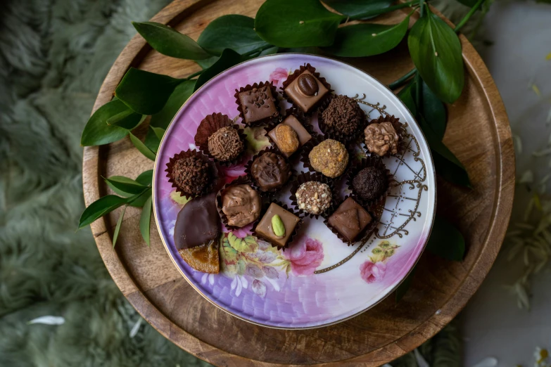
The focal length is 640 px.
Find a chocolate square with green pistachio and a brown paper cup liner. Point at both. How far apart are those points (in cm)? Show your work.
Chocolate square with green pistachio: at (276, 225), depth ≈ 43.9 cm
Brown paper cup liner: at (361, 233), depth ≈ 44.6 cm
Gap in the image plane ≈ 6.0 cm
Depth gap = 44.6 − 43.9 = 0.7 cm
Distance = √(gap in the image plane² + depth gap²) = √(6.0² + 0.7²) = 6.0 cm
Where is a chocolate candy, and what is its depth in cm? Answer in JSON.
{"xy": [197, 223], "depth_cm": 45.1}
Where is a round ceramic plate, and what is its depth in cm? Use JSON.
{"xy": [315, 248], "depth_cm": 45.6}
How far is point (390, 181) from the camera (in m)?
0.46
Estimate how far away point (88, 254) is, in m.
0.58
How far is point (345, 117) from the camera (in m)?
0.45
